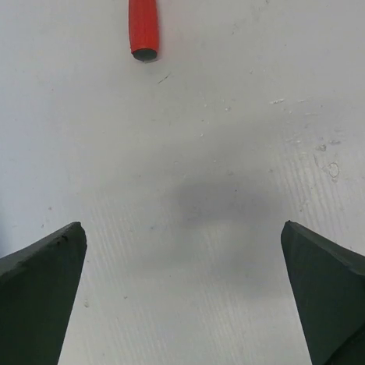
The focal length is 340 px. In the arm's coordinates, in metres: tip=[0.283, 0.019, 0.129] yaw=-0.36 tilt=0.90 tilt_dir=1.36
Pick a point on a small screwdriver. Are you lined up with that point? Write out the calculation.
Small screwdriver: at (143, 31)
Where the gripper would land if it went straight down: (214, 213)
Gap right in the image ≈ -0.049 m
Gap up in the image ≈ 0.135 m
Image right, in the arm's axes = (cos(yaw), sin(yaw)) = (cos(-0.36), sin(-0.36)) = (0.936, -0.352)
Image up, in the arm's axes = (-sin(yaw), cos(yaw)) = (0.352, 0.936)
Move = gap right · image right + gap up · image up = -0.049 · (0.936, -0.352) + 0.135 · (0.352, 0.936) = (0.002, 0.144) m
Goal = tip + move = (0.283, 0.019) + (0.002, 0.144) = (0.285, 0.163) m
Length of the move = √(0.002² + 0.144²) = 0.144 m
Lined up (within 0.02 m)? 0.144 ≥ 0.02, so no
